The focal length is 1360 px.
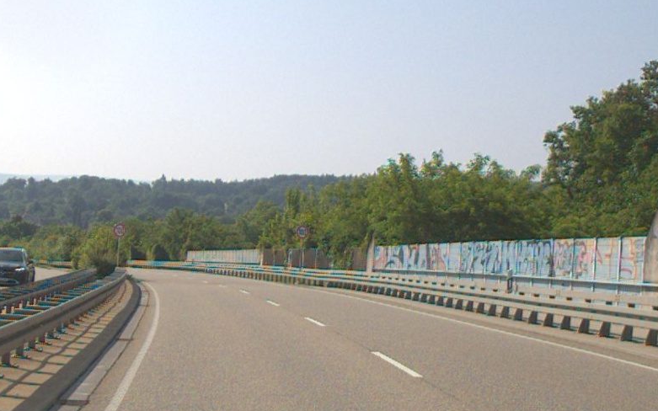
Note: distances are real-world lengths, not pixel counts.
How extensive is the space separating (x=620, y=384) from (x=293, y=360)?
4820mm

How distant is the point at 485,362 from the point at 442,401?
5523 millimetres

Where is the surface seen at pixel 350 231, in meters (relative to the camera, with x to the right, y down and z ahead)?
(1.24, 1.42, 77.61)

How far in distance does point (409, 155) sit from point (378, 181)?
2014 mm

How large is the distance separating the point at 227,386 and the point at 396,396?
2.10m

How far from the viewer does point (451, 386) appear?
16.2 meters

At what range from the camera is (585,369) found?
18979 mm

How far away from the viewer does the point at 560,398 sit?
15.1m

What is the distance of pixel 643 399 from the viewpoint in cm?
1507

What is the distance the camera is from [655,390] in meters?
16.3

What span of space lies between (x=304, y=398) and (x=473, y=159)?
56.8 metres

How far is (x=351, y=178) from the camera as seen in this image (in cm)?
8007

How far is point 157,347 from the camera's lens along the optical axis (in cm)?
2188

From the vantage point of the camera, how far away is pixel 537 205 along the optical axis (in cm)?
7239

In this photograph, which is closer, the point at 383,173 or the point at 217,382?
the point at 217,382

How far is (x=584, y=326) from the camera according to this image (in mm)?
27875

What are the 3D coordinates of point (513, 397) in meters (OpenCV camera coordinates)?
(2.03, 2.02, 15.08)

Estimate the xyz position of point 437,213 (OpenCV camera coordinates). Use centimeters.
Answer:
(514, 37, 6500)

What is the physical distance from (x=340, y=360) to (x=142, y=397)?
5.68 m
